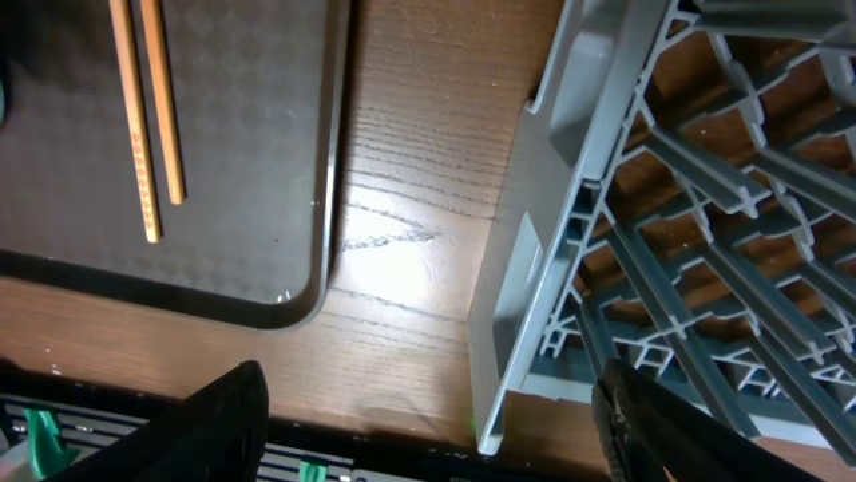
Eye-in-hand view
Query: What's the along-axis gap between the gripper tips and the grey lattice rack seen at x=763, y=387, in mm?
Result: 139mm
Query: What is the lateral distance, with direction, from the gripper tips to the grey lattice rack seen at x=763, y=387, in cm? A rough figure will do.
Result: 21cm to the right
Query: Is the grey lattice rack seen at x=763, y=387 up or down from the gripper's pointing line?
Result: down
